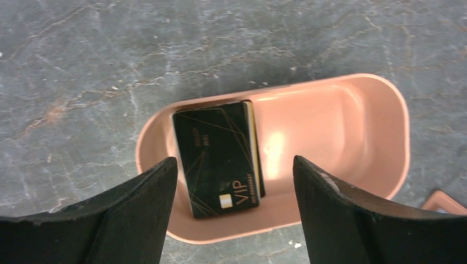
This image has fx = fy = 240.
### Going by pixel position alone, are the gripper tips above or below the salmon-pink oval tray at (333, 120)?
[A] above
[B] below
B

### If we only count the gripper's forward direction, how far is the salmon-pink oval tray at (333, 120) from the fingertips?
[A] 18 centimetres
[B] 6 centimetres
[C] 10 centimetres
B

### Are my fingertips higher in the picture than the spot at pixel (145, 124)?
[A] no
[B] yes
A

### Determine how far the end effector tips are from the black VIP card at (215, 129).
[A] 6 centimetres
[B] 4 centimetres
B

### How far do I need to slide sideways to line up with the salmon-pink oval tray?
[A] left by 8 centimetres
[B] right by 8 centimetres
B

